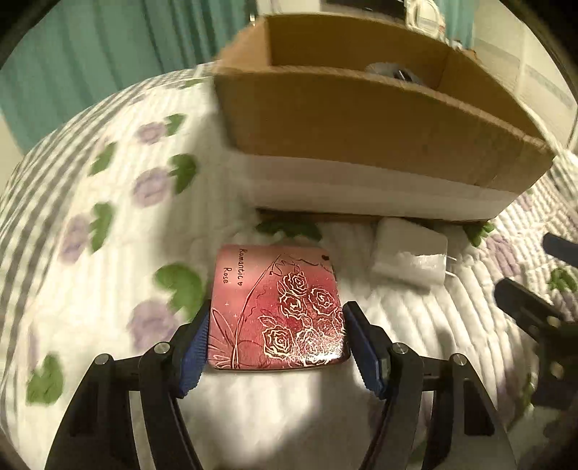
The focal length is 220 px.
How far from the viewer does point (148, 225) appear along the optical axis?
0.478ft

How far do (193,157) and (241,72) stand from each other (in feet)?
0.463

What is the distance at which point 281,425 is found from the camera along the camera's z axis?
83 mm

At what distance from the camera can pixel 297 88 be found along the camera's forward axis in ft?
0.210

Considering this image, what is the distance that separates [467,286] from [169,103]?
389 mm

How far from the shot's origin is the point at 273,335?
9.7cm

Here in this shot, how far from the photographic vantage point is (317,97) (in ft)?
0.220

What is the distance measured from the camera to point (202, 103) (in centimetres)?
22.9

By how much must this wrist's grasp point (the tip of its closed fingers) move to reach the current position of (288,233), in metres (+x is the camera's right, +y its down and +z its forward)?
(0.005, -0.044, 0.015)

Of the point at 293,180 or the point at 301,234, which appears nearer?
the point at 293,180

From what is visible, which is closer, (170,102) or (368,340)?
(368,340)

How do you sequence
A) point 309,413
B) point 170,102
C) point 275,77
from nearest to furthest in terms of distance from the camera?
point 275,77, point 309,413, point 170,102

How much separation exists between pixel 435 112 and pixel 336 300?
0.100m

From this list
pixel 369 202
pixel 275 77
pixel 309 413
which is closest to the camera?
pixel 275 77

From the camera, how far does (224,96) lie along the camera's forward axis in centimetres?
6.8

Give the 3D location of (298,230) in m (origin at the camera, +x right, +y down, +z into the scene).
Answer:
(0.012, -0.011, 0.147)

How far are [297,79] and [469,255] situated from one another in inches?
6.71

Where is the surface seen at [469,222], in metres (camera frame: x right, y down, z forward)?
(0.161, -0.021, 0.137)

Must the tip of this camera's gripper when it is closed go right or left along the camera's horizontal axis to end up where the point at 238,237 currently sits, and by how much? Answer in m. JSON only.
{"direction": "left", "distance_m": 0.027}

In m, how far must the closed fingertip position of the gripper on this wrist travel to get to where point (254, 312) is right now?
0.031

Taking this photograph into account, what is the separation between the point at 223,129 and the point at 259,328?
3.61 inches

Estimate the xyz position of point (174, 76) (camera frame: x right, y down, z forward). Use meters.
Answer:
(-0.209, -0.335, 0.303)

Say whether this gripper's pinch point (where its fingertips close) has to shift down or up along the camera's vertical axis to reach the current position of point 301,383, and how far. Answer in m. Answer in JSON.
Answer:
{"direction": "down", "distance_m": 0.033}

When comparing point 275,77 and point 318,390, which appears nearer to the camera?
point 275,77

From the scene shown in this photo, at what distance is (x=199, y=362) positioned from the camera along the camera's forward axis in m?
0.082

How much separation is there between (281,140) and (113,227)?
0.149m

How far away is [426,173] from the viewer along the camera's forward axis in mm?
94
